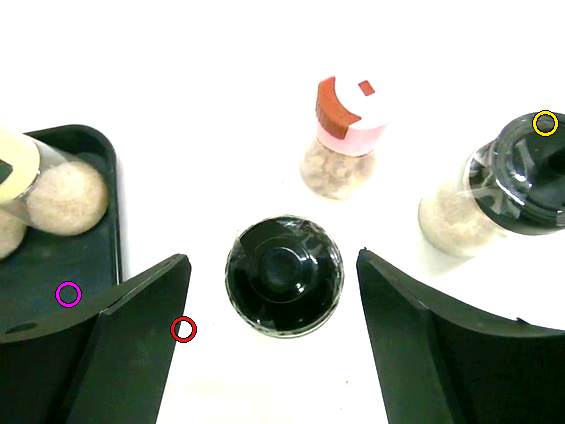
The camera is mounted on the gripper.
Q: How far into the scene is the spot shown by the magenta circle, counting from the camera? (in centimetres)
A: 27 cm, roughly.
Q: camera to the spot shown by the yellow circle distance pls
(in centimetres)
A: It's 17 cm away.
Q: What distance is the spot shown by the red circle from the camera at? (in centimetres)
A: It's roughly 26 cm from the lens.
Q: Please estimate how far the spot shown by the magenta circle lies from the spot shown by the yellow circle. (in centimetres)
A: roughly 34 cm
